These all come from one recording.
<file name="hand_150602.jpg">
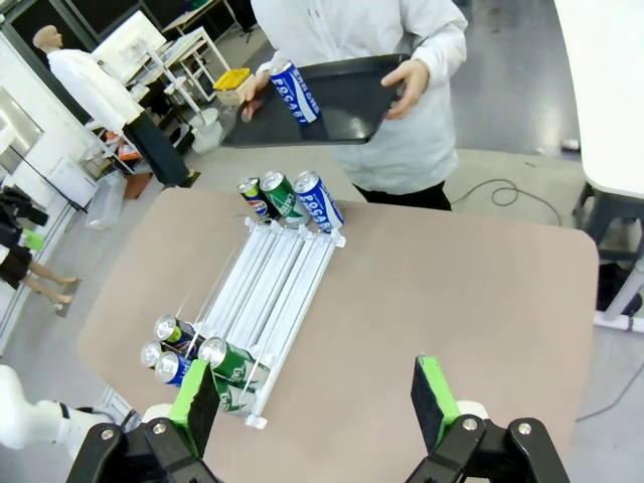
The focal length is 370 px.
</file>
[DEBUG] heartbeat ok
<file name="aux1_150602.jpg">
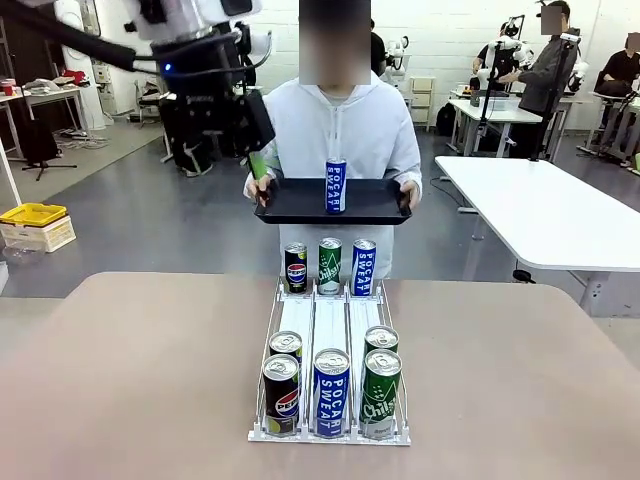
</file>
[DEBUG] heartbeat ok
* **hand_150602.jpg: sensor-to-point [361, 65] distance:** 0.62 m
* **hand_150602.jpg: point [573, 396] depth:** 0.38 m
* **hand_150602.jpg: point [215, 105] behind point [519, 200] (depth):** 1.79 m
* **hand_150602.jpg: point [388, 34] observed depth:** 0.57 m
